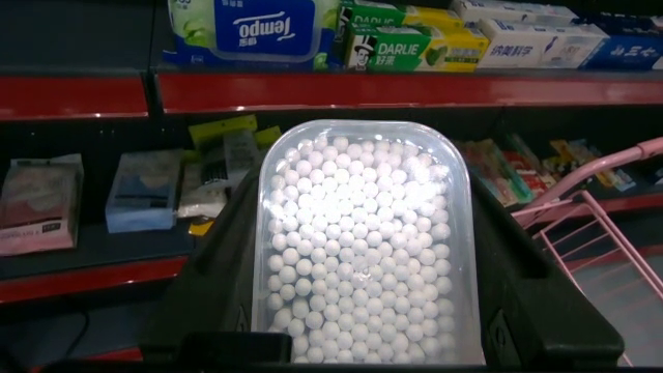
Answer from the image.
Would you say the spot at [591, 57] is behind the spot at [655, 218], depth-wise, from the camera's view? Write 1 for yes and 0 for no.
Answer:
0
Could you estimate how far the spot at [149, 24] is from the camera in millimetres? Just the number.
Answer:
405
Under 200 mm from the camera, the spot at [503, 33]? Write 1 for yes and 0 for no.
Answer:
0
